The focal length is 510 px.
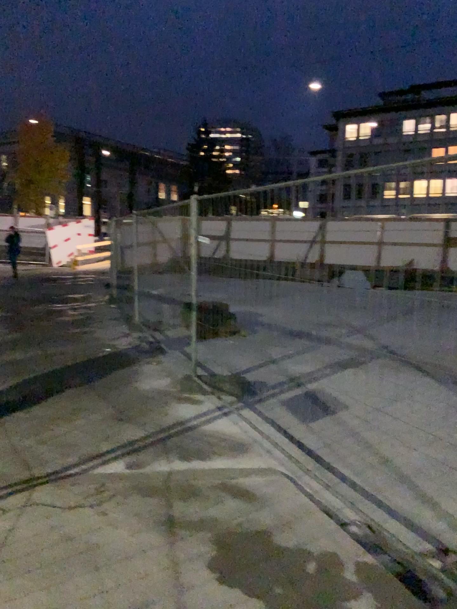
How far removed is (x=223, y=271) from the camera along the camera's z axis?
4.43 m

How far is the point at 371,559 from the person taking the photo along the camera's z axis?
96.3 inches

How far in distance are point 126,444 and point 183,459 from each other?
520 mm

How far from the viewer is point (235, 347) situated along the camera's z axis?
4.16m

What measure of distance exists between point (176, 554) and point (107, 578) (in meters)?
0.35

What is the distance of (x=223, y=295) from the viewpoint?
14.4 feet

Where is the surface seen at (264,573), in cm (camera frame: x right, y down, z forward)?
(17, 125, 229)

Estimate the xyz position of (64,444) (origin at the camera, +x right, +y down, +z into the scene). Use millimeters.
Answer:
(-1226, 1105, 3799)

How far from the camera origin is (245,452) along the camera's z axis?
370 cm

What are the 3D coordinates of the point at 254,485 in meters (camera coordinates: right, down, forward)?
(0.17, 1.18, 3.19)

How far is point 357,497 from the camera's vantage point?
305cm

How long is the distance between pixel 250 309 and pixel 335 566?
1.97m

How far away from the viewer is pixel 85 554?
7.91ft

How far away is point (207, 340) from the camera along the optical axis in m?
4.75

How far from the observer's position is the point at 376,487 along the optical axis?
319 cm

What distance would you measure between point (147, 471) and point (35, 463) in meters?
0.79

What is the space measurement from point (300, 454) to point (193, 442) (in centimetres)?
82
